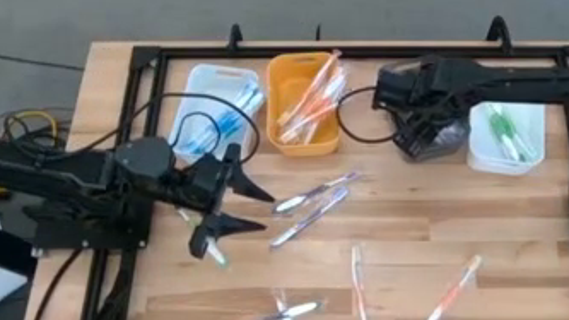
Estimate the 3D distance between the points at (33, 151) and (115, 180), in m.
0.117
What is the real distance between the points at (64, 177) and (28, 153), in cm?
5.8
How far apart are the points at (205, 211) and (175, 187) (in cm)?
5.8
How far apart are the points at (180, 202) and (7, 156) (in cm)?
24.1
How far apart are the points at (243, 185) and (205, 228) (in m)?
0.094
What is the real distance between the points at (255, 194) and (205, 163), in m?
0.112
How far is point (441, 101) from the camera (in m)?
0.774
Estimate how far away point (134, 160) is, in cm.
74.5
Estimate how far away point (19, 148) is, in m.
0.766
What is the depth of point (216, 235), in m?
0.812
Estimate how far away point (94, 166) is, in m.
0.800
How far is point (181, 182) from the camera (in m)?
0.816
